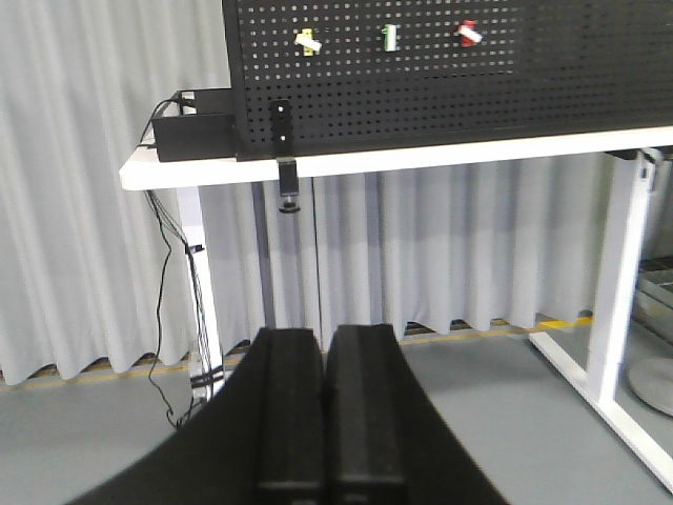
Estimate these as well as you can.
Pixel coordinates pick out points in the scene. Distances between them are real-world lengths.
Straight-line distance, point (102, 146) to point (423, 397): 5.1ft.
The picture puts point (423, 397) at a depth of 0.3ft.
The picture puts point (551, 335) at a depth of 5.9ft.
